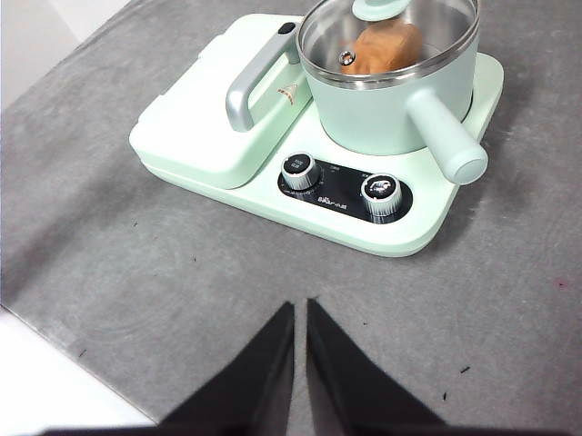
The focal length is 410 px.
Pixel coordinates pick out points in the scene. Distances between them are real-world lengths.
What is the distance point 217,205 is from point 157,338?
161 mm

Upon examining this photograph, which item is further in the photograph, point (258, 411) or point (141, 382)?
point (141, 382)

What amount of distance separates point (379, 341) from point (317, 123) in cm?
22.8

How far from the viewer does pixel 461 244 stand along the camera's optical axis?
0.375m

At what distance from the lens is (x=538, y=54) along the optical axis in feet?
1.593

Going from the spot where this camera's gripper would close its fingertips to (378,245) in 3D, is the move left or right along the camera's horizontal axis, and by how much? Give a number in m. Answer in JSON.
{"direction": "right", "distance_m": 0.066}

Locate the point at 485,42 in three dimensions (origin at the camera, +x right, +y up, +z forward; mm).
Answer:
(237, 222, 522)

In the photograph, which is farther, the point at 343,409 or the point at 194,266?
the point at 194,266

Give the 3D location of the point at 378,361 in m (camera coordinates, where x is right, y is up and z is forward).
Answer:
(0.066, -0.119, 0.336)

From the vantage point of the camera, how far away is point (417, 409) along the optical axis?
0.071 m

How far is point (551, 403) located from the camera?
289 millimetres

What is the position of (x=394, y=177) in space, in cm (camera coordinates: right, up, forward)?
(8.1, 3.3, 34.7)

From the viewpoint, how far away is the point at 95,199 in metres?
0.551

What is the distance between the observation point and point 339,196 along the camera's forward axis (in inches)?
14.64

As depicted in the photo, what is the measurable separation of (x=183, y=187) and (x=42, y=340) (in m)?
0.221

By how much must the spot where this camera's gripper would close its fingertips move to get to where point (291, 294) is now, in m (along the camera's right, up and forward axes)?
(-0.008, -0.045, 0.269)

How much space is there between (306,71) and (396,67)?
0.253ft

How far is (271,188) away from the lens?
40.2 cm

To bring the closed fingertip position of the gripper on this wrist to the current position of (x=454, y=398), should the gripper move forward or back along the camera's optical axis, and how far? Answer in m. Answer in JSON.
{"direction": "forward", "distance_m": 0.184}

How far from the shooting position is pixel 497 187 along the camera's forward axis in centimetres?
39.8

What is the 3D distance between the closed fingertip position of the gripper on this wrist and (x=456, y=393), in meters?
0.242

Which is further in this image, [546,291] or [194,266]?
[194,266]

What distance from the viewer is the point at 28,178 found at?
622 millimetres

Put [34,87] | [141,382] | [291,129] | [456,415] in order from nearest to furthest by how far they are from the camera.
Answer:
[456,415]
[141,382]
[291,129]
[34,87]

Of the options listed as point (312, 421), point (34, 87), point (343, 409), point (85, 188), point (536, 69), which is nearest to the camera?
point (343, 409)

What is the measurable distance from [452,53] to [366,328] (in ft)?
0.766

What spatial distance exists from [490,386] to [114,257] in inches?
15.98
